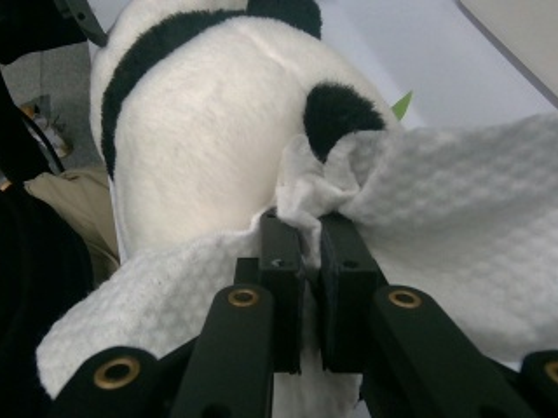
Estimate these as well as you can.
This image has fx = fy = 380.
Q1. Compute the depth of the wipe located at [489, 229] in camera coordinates. Report lengths in metres.
A1. 0.092 m.

Q2. Pick the nearer of point [332, 380] and point [9, 26].
A2. Point [332, 380].

Q3. Point [293, 302] is less than 0.04 m from camera, true?
A3. No.

Q4. What's the camera depth reading for point [42, 161] (metres)?
A4. 0.587 m.

Q5. Measure the straight-line distance from point [42, 161] to the wipe located at [489, 229]. Report lengths in metres.
A5. 0.659 m.

Q6. am i right that point [91, 258] is further from camera than point [489, 263]
A6. Yes.

